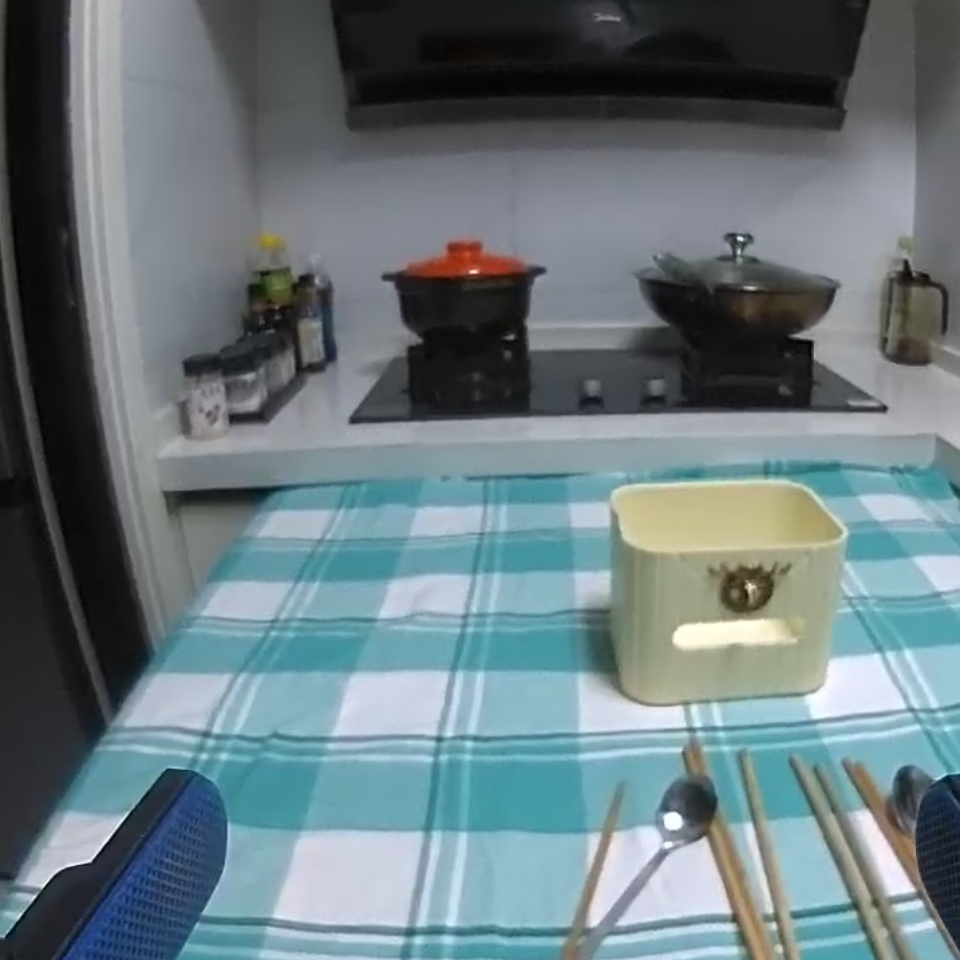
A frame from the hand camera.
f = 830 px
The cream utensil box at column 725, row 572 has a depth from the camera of 55.1 cm.
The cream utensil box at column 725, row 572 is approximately 16.4 cm in width.
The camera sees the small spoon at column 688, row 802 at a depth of 47.2 cm.
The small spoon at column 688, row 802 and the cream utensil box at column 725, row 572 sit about 16.0 cm from each other.
